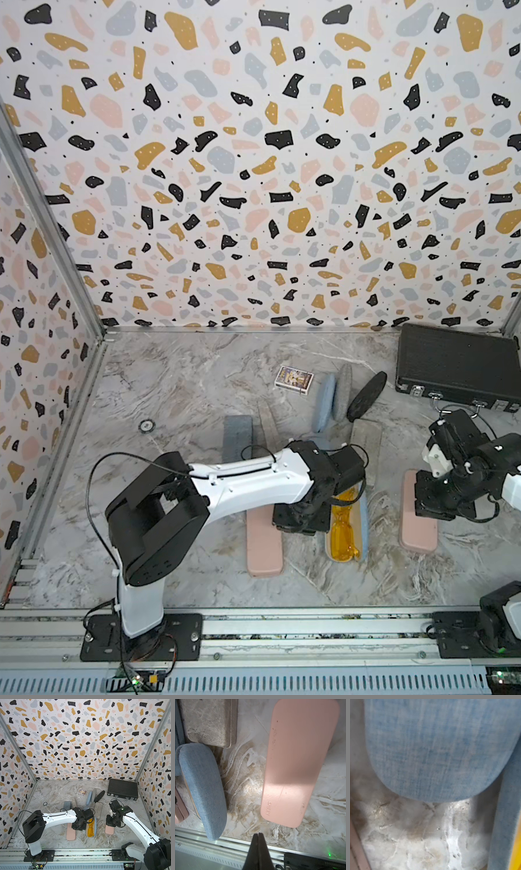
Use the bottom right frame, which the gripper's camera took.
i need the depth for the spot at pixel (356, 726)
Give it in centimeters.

Close to 8.6 centimeters.

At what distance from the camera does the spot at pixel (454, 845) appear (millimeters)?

Around 120 millimeters.

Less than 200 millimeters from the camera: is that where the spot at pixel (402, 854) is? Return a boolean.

true

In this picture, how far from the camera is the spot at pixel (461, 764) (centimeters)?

6.5 centimeters, roughly.

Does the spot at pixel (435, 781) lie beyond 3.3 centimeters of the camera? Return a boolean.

true

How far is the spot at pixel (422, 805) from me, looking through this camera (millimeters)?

That's 107 millimeters.

